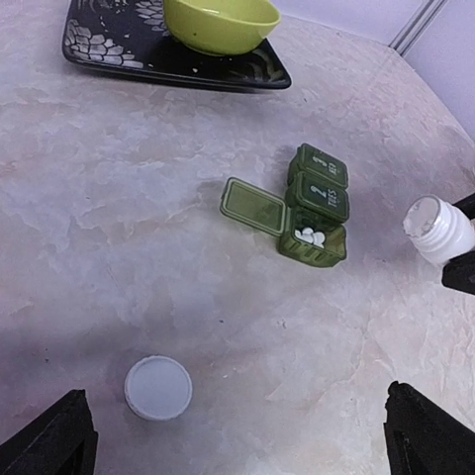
From the camera's spot, on which side of the white pill bottle at <443, 235> should I tell someone to look for the white cap at <157, 386>, right or left?
left
If the white pill bottle at <443, 235> were slid straight toward the white cap at <157, 386>, would it move left or right across the image?
left
If the goal is to get the black tray at <120, 37> nearer the photo's vertical midline, should I tap its right or left side?
left
